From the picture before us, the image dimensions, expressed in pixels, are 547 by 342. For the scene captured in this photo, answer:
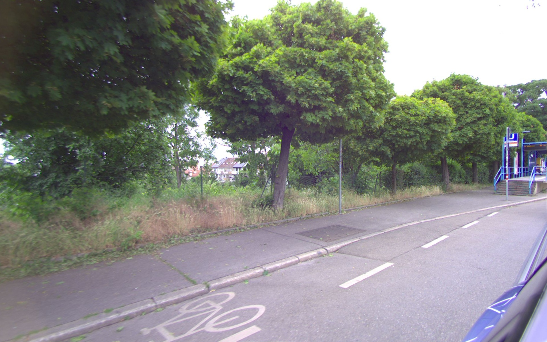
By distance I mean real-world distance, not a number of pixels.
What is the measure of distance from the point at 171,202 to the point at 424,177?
15.9 meters

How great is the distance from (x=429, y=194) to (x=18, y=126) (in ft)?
57.0

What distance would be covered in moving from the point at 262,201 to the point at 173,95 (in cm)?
488

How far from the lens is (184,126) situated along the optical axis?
2033 cm

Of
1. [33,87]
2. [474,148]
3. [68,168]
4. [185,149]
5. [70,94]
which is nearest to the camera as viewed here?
[33,87]

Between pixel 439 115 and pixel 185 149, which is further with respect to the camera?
pixel 185 149

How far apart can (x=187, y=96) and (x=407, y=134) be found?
925 centimetres

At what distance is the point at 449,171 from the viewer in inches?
764

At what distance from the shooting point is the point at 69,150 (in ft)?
37.4

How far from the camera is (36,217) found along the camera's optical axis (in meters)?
5.35

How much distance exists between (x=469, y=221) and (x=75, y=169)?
48.7 ft

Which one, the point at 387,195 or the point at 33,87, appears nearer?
the point at 33,87

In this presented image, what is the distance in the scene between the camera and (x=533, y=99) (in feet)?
146

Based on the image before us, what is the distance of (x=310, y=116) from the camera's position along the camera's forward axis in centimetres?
651

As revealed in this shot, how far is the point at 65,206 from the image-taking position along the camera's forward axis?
19.0 ft

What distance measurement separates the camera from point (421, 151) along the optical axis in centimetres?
1265

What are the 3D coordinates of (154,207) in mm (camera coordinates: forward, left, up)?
(6873, 2795, -921)

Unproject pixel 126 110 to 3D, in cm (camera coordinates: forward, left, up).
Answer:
(418, 212, 82)

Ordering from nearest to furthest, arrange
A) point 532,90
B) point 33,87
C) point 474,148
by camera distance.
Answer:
point 33,87, point 474,148, point 532,90

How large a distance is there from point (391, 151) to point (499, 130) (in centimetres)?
963

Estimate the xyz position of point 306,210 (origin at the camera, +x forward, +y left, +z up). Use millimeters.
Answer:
(9272, -1222, -1354)

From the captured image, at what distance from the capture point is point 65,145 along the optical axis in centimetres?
1107

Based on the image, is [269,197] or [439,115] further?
[439,115]
